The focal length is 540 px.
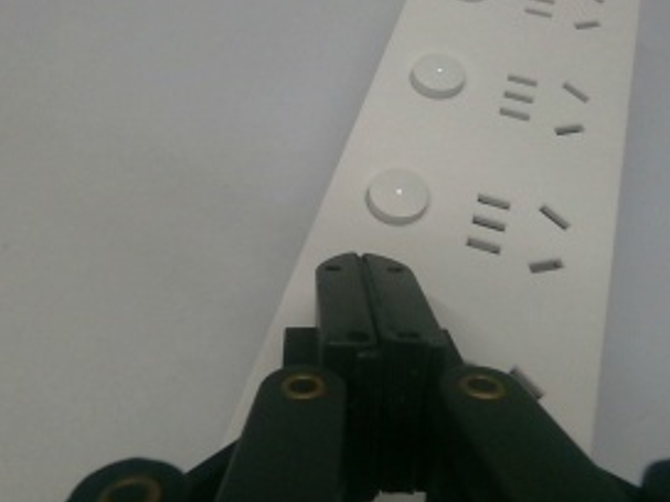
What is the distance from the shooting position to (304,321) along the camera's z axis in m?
0.10

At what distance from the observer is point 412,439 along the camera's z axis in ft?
0.25

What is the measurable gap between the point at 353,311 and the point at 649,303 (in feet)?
0.37

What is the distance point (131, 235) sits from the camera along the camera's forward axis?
0.554 ft

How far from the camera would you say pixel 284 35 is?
0.21 meters

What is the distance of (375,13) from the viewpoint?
0.22 meters

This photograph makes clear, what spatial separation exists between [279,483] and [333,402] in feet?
0.05

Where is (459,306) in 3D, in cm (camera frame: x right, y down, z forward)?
(2.7, 1.2, 11.8)

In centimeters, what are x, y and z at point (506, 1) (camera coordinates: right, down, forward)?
(5.3, -7.9, 17.4)

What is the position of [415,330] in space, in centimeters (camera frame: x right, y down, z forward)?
(1.1, 1.1, 7.7)

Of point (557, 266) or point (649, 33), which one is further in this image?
point (649, 33)

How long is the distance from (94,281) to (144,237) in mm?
21

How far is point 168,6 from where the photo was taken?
0.712ft

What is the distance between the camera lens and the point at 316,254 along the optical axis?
0.359ft

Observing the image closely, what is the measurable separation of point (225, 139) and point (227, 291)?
0.06 meters

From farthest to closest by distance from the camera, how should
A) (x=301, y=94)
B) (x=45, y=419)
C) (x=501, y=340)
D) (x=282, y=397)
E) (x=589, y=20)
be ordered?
(x=301, y=94) → (x=589, y=20) → (x=45, y=419) → (x=501, y=340) → (x=282, y=397)

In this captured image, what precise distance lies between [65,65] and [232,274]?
0.362ft

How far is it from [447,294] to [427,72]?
0.07 m

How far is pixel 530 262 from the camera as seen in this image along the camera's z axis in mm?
127

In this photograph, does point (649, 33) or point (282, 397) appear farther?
point (649, 33)

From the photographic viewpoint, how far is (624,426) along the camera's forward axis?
0.455 ft

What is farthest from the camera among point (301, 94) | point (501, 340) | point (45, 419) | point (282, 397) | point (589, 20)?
point (301, 94)
